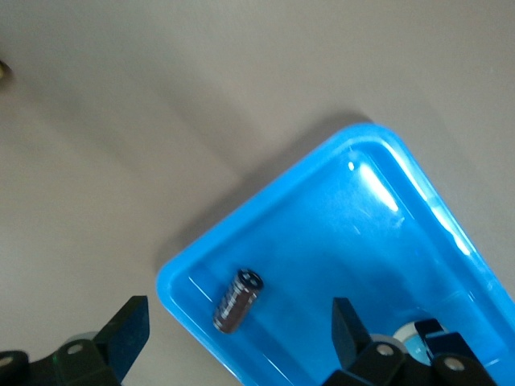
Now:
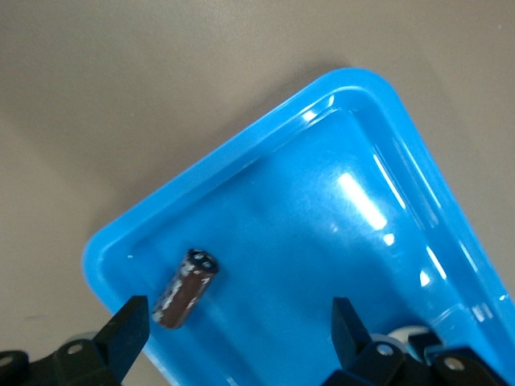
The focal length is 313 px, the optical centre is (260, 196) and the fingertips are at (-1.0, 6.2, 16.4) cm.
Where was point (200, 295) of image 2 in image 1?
[250, 306]
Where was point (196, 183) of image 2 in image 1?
[243, 223]
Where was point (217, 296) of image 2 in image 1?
[263, 305]
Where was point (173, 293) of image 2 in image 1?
[229, 306]
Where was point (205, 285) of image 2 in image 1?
[254, 299]
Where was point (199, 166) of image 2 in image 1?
[244, 209]
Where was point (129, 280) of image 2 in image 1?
[192, 297]
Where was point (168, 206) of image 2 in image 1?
[221, 241]
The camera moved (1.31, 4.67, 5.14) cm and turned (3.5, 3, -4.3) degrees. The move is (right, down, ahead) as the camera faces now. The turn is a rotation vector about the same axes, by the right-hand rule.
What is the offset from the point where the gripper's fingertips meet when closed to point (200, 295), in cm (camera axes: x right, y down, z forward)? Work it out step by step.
Same point in image 1: (250, 306)
Lens distortion: small
With the camera's turn undone = (250, 306) rotated by (-3.5, -3, 4.3) degrees = (224, 327)
Shift in y = 327 − 295 = 32 px
Pixels from centre = 327 − 196 = 131 px
Depth = (focal length × move down − pixels from centre × move ahead) / shift = (313 × 4.67 − 131 × 5.14) / 32 = (1461.71 − 673.34) / 32 = 788.37 / 32 = 24.6 cm
Right of the camera = (x − centre x) × depth / focal length = (200 − 260) × 24.6 / 313 = -4.7 cm
Down from the camera = (y − centre y) × depth / focal length = (295 − 196) × 24.6 / 313 = 7.8 cm
Offset = (right, down, depth) − fingertips = (-4.7, 7.8, 24.6) − (-1.0, 6.2, 16.4) = (-3.7, 1.6, 8.2) cm
Between the fingers? no
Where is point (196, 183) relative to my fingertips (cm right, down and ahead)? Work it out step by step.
Same point in image 1: (243, 223)
Lens distortion: small
With the camera's turn undone = (243, 223) rotated by (-3.5, -3, 4.3) degrees = (224, 241)
Shift in y = 241 − 183 = 58 px
Pixels from centre = 241 − 196 = 45 px
Depth = (focal length × move down − pixels from centre × move ahead) / shift = (313 × 4.67 − 45 × 5.14) / 58 = (1461.71 − 231.3) / 58 = 1230.41 / 58 = 21.2 cm
Right of the camera = (x − centre x) × depth / focal length = (196 − 260) × 21.2 / 313 = -4.3 cm
Down from the camera = (y − centre y) × depth / focal length = (183 − 196) × 21.2 / 313 = -0.9 cm
Offset = (right, down, depth) − fingertips = (-4.3, -0.9, 21.2) − (-1.0, 6.2, 16.4) = (-3.3, -7.1, 4.8) cm
Between the fingers? no
